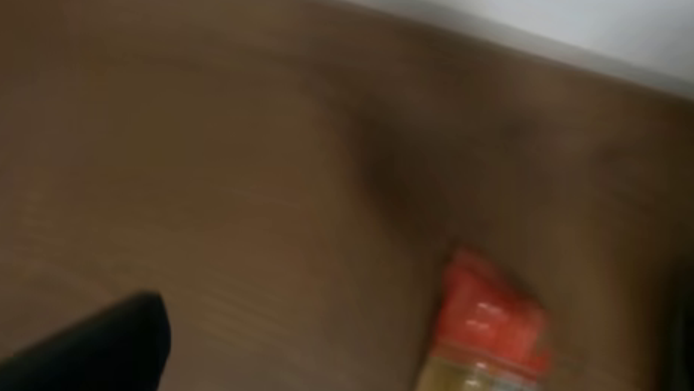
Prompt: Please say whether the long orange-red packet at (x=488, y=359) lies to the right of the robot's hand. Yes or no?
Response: Yes

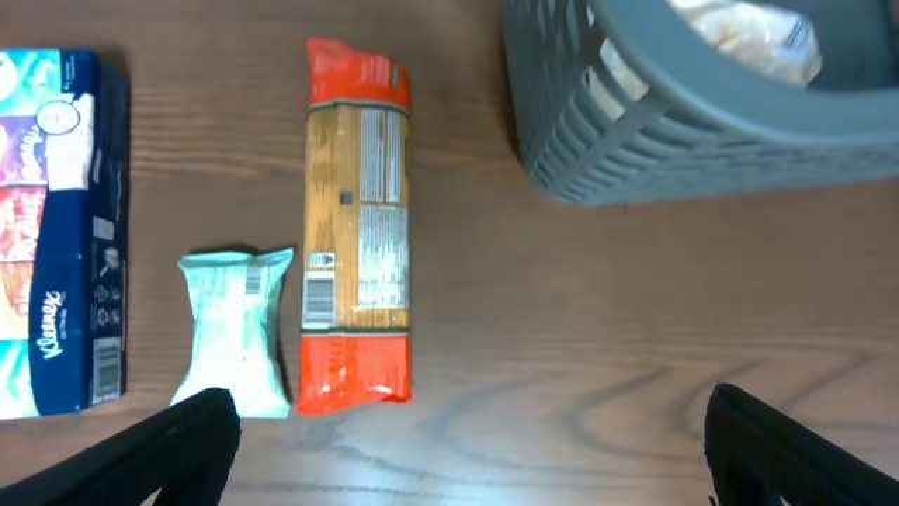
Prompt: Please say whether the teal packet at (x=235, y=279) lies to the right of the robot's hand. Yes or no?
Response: No

